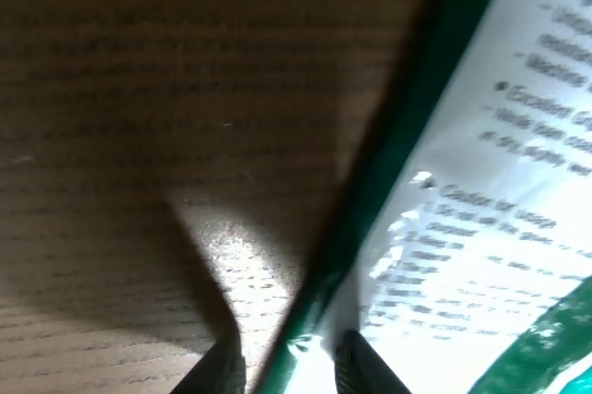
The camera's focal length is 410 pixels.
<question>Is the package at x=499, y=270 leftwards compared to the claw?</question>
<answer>no</answer>
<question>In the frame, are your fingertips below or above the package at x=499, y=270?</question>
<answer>below</answer>
